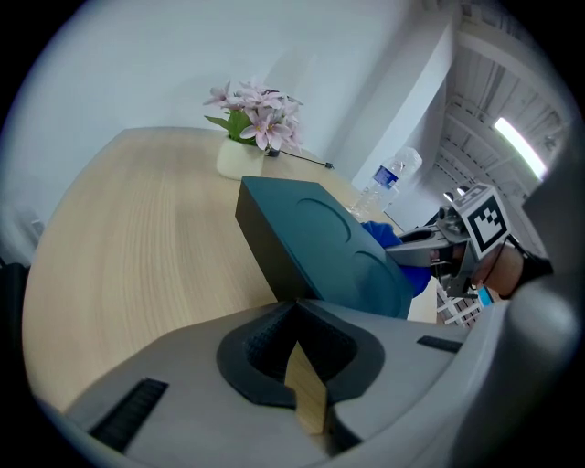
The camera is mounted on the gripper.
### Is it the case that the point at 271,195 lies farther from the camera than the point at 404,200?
No

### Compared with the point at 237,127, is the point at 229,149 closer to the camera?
No

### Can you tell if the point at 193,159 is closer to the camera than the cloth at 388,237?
No

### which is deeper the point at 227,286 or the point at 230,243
The point at 230,243

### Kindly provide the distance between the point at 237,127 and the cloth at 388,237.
About 12.2 in

